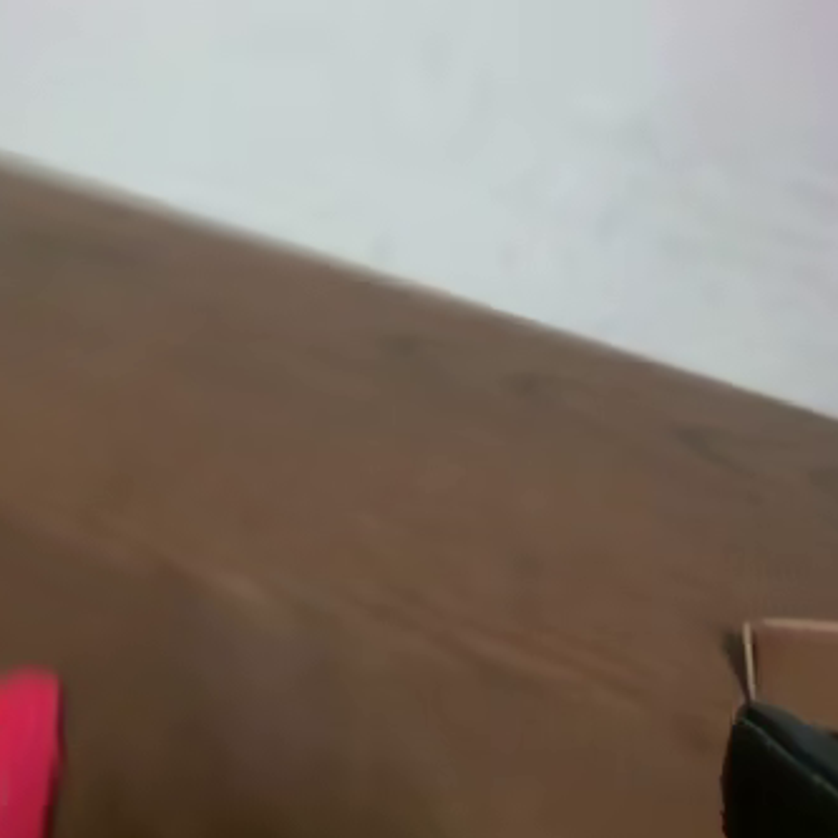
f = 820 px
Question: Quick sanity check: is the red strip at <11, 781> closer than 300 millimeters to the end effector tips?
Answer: Yes.

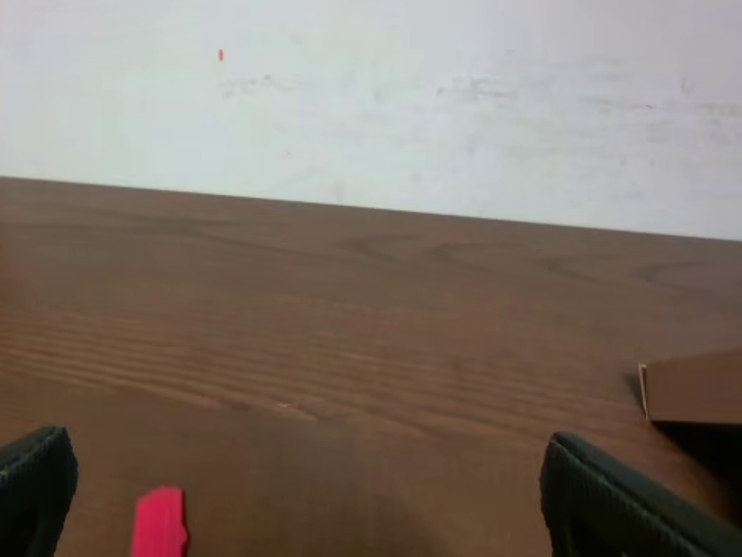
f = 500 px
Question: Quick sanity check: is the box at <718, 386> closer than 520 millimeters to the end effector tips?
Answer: Yes.

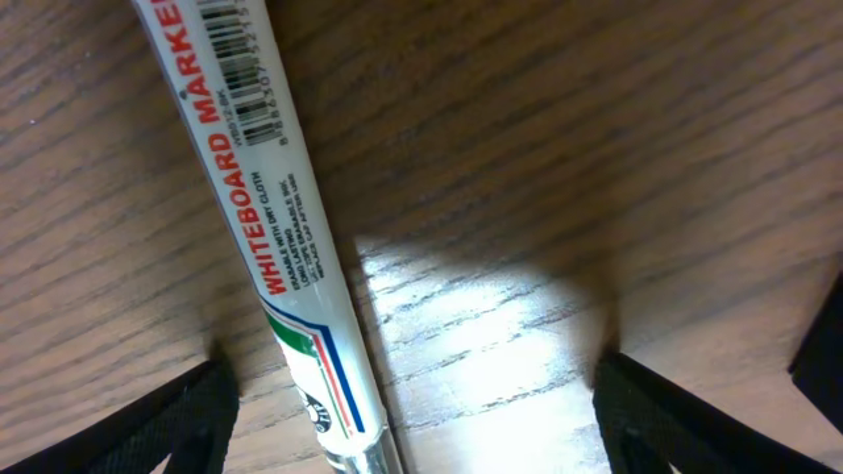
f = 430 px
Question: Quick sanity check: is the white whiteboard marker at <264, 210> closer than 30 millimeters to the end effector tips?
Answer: No.

